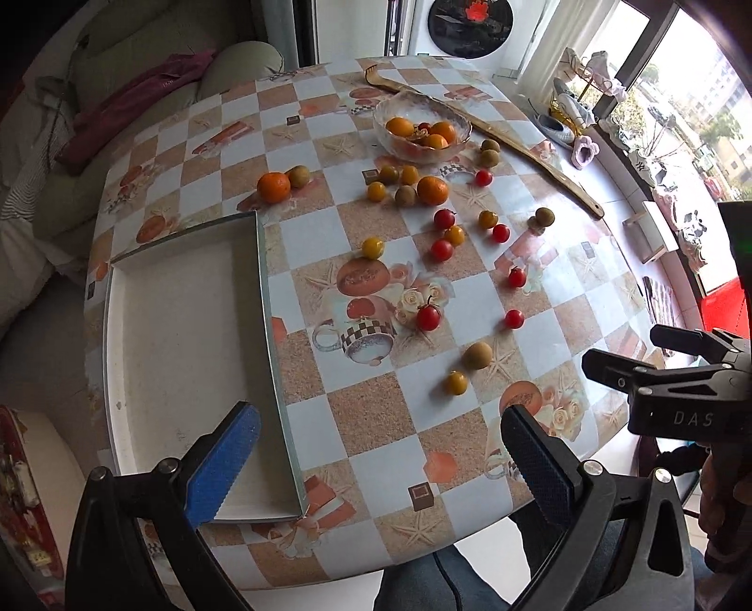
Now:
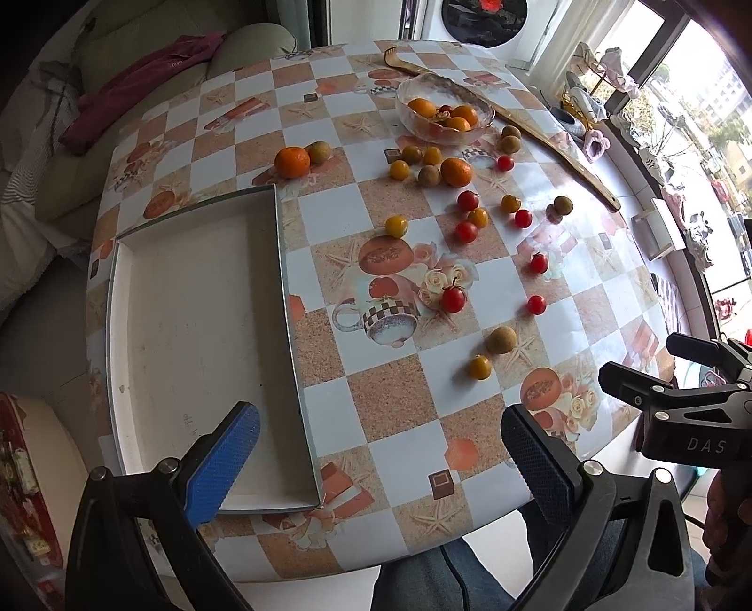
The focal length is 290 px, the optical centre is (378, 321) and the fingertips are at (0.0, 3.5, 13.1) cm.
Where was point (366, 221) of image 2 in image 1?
[344, 243]
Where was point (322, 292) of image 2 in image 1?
[302, 313]
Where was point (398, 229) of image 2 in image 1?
[374, 250]
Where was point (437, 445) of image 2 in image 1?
[416, 458]
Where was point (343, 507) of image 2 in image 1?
[326, 518]
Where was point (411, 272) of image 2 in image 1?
[388, 292]
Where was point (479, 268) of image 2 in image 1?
[455, 285]
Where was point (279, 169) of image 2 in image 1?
[261, 194]
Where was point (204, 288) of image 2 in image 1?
[192, 311]
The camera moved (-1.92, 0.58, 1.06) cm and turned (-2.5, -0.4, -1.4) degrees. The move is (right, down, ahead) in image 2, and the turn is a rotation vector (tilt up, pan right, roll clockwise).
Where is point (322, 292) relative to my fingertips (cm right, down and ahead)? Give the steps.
Match in image 1: (302, 313)
Lens distortion: small
With the camera's turn undone = (302, 313) rotated by (2.5, 0.4, 1.4) degrees = (304, 299)
Shift in x = 304 - 322 = -18 px
Pixels from centre = 304 - 378 = -74 px
Depth = (focal length × move right - pixels from centre × move ahead) / shift = (290 × (-1.92) - (-74) × 1.06) / (-18) = (-556.8 - (-78.44)) / (-18) = -478.36 / (-18) = 26.6 cm
Right of the camera = (x - centre x) × depth / focal length = (322 - 378) × 26.6 / 290 = -5.1 cm
Down from the camera = (y - centre y) × depth / focal length = (292 - 321) × 26.6 / 290 = -2.7 cm
Offset = (right, down, depth) - fingertips = (-5.1, -2.7, 26.6) - (0.0, 3.5, 13.1) = (-5.1, -6.2, 13.5) cm
Between the fingers? no
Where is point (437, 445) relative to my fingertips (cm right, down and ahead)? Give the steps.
Match in image 1: (416, 458)
Lens distortion: too large to triangulate
Estimated depth ≈ 23.5 cm
Right of the camera ≈ 5.2 cm
Down from the camera ≈ 10.9 cm
Offset = (right, down, depth) - fingertips = (5.2, 10.9, 23.5) - (0.0, 3.5, 13.1) = (5.2, 7.4, 10.4) cm
Between the fingers? no
